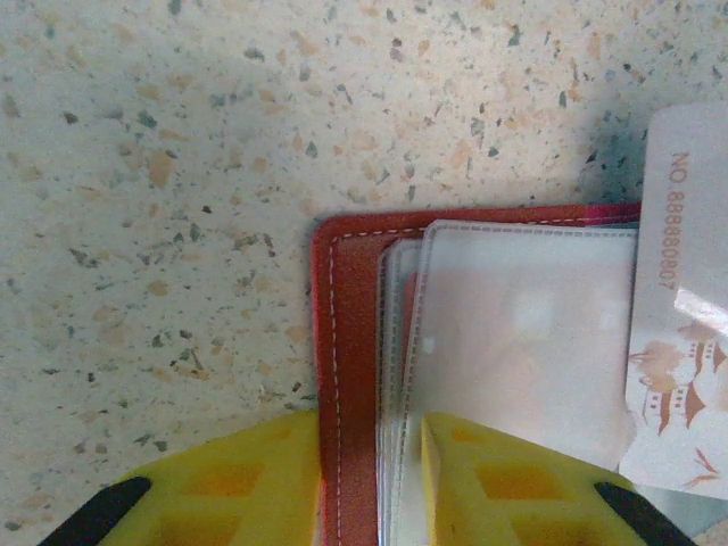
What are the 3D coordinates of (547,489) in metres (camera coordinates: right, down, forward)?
(0.027, 0.031, 0.064)

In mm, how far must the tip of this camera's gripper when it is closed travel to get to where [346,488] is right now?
13

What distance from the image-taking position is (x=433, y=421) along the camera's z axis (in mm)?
83

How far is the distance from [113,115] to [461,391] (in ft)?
0.258

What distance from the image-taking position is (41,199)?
6.5 centimetres

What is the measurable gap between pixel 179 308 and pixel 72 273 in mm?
17

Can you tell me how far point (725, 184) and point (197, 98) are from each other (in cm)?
9.3

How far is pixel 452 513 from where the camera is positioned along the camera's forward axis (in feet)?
0.206

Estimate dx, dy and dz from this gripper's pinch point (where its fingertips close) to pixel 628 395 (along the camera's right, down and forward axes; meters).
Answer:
(0.058, -0.006, 0.006)

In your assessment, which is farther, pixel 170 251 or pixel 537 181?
pixel 537 181

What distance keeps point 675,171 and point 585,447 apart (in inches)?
2.51

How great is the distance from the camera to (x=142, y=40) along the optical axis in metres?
0.064

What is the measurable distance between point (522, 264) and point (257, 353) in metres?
0.053

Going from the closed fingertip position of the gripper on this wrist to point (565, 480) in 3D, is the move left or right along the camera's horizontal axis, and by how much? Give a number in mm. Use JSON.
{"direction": "right", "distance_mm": 27}

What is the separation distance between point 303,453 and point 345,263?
0.109 feet

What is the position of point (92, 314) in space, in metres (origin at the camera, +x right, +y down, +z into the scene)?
(-0.045, 0.007, 0.072)

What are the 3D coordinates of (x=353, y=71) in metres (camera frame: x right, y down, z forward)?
(-0.002, -0.034, 0.075)

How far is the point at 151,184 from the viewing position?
7.0 cm

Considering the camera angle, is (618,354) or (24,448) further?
(618,354)

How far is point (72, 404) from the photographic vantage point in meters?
0.075

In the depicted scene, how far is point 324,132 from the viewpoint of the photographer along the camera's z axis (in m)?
0.076

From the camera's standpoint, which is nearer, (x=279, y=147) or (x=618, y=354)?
(x=279, y=147)

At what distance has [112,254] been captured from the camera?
71 millimetres

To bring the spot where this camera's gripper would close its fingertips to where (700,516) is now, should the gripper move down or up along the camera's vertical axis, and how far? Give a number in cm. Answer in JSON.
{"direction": "down", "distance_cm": 4.5}

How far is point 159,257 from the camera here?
0.073m
